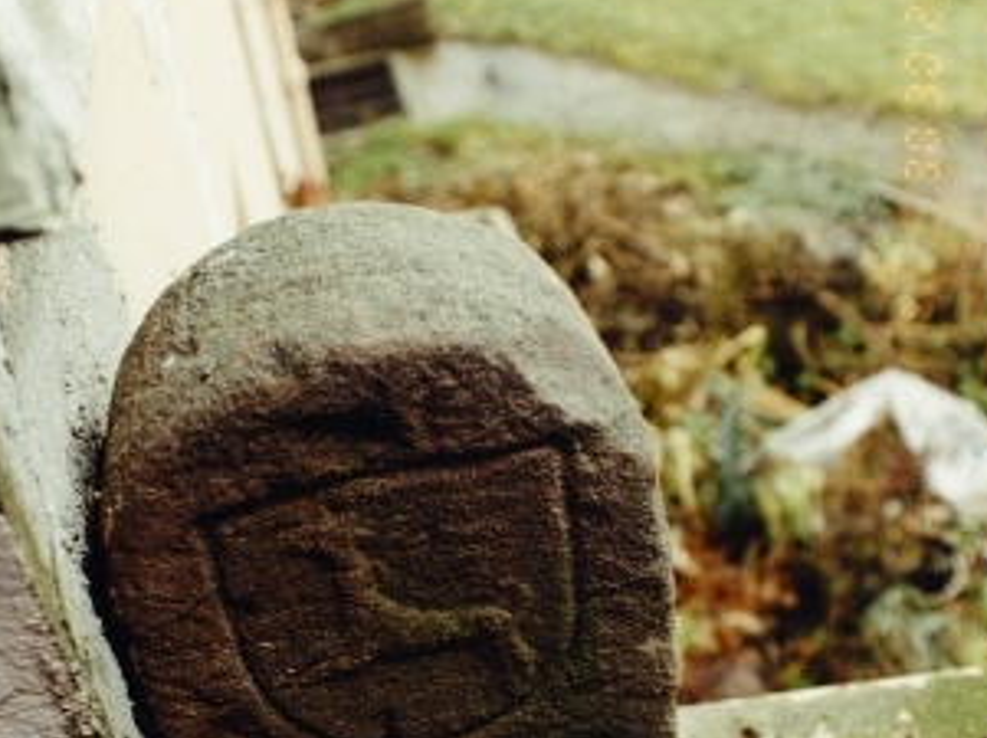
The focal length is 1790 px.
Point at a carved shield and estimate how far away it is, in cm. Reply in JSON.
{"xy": [404, 595], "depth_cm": 94.8}
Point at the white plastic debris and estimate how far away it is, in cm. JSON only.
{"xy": [919, 428], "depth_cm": 209.2}
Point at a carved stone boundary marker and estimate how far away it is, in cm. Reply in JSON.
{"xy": [404, 624], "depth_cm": 95.7}
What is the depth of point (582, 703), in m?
1.007
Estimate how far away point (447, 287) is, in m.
0.886
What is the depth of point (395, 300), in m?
0.878
